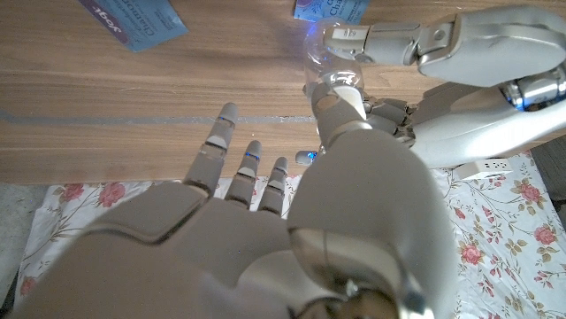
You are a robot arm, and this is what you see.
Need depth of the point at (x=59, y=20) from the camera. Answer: about 0.194 m
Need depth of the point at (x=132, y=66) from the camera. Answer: about 0.243 m
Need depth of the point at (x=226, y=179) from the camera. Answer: about 0.574 m
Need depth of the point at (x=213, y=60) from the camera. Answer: about 0.249 m
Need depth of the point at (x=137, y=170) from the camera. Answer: about 0.474 m
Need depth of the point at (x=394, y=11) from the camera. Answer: about 0.221 m
